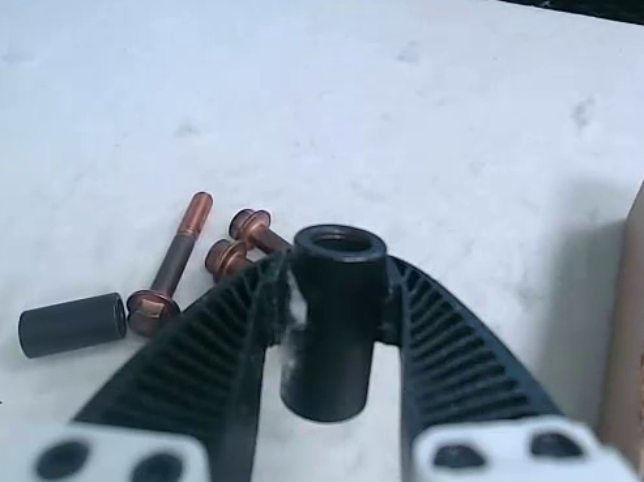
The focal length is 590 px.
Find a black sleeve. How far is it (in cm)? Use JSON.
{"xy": [333, 323], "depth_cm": 12.6}
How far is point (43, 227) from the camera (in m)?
0.266
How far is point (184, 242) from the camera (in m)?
0.250
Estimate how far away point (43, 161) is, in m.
0.299
